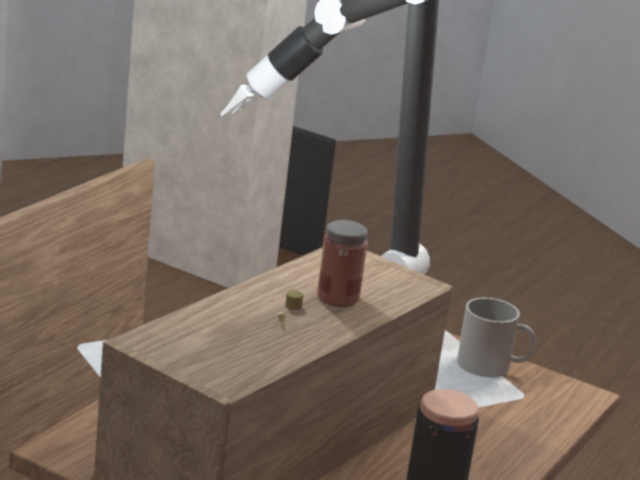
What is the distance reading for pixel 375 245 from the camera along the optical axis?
5.03 metres

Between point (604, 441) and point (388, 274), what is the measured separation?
1.90 metres

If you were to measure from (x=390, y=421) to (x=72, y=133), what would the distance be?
336.2cm

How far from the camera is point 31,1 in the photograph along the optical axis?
16.850ft

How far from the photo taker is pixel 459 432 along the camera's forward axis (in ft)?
6.82

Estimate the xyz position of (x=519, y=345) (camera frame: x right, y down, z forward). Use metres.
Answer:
(0.595, 0.315, 4.479)

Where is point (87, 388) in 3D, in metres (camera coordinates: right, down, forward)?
(-0.449, 0.287, 2.902)

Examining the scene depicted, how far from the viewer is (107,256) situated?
2823mm

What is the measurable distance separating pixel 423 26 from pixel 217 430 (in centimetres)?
79.2

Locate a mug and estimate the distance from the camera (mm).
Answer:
(491, 337), 2454 mm

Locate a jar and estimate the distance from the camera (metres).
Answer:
(342, 263), 2.144 metres

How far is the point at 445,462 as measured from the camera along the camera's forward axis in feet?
6.87

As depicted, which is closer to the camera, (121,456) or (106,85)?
(121,456)

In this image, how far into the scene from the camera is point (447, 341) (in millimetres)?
2585

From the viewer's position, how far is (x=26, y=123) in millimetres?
5314

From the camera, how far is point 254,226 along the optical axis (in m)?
4.55

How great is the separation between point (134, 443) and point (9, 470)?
32.53 inches

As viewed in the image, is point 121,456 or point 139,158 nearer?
point 121,456

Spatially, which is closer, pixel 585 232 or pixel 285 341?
pixel 285 341
